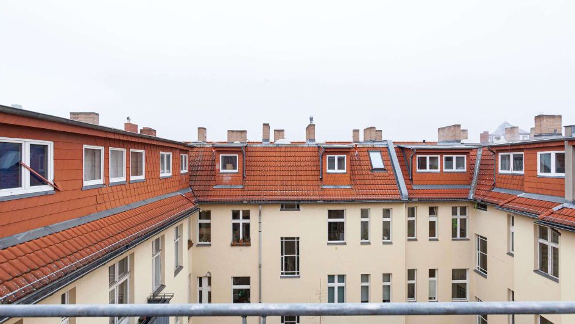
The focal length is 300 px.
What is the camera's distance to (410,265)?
13.9m

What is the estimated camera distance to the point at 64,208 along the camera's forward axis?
5.53 m

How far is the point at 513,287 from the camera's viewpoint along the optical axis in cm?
1108

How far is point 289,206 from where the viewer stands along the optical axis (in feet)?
44.6

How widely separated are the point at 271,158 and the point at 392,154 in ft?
20.1

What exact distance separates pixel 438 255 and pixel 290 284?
719 centimetres

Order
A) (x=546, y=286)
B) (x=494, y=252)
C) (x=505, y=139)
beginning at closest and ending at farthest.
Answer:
1. (x=546, y=286)
2. (x=494, y=252)
3. (x=505, y=139)

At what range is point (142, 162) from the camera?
28.8 feet

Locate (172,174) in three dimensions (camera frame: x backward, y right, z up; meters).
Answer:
(-11.28, -4.36, -0.49)

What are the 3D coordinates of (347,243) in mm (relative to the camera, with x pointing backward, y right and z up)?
(-13415, 2729, -3685)

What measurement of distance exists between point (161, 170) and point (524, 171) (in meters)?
13.1

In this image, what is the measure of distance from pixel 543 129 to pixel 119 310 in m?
17.6

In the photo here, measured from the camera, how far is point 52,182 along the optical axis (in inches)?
207

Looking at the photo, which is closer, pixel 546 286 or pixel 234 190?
pixel 546 286

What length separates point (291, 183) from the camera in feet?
45.4

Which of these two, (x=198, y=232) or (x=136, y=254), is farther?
(x=198, y=232)

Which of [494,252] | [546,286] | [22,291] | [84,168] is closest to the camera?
[22,291]

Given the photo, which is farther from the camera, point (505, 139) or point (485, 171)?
point (505, 139)

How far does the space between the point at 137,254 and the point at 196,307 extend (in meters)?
7.05

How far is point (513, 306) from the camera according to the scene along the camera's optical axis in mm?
1565

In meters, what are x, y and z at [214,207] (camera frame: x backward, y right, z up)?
(-13.41, -3.32, -2.07)

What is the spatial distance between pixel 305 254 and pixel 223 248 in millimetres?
3674

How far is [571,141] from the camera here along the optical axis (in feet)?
27.8
